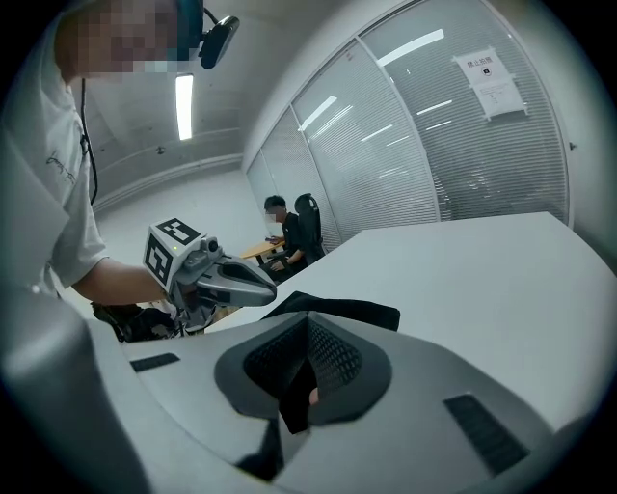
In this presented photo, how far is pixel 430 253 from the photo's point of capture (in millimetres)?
379

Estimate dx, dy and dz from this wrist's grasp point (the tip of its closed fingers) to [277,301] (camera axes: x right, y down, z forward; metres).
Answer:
(-0.106, 0.136, 0.352)

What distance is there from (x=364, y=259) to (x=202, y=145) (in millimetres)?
3791

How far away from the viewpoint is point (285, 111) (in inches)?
56.35

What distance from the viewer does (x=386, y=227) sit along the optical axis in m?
1.25

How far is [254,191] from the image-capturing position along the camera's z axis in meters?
3.06

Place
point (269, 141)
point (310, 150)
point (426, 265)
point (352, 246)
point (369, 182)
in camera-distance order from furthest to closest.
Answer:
point (269, 141) > point (310, 150) > point (369, 182) > point (352, 246) > point (426, 265)

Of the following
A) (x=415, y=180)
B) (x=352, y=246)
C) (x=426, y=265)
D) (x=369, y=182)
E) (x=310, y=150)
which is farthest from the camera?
(x=310, y=150)

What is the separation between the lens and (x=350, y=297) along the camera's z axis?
356mm

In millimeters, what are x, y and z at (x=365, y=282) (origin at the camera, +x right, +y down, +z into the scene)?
(154, 108, 393)

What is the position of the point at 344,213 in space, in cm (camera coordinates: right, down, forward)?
(35.8, -32.8, 153.9)

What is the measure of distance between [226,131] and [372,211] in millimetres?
2952

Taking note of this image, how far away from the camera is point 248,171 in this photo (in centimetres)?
288.4

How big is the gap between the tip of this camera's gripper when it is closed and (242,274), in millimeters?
155

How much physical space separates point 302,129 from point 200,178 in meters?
2.60

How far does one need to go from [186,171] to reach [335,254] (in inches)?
129.76

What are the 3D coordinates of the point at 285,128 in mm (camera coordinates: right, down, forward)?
(-327, -1477, 1579)

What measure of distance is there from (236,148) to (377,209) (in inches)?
131.64

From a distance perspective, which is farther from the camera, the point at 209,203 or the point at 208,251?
the point at 209,203

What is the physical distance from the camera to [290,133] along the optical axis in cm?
156.3

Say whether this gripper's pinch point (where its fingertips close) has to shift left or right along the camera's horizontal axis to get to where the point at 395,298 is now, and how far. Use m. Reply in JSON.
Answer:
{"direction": "right", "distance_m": 0.193}

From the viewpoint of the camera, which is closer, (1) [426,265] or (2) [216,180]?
(1) [426,265]

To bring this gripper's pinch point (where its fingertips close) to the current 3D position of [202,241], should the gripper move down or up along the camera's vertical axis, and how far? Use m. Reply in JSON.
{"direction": "up", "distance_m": 0.057}

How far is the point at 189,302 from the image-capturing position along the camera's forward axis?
154mm

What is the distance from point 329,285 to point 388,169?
1.07 metres

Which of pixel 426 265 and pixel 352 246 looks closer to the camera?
pixel 426 265

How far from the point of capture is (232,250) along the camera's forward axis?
301.9 centimetres
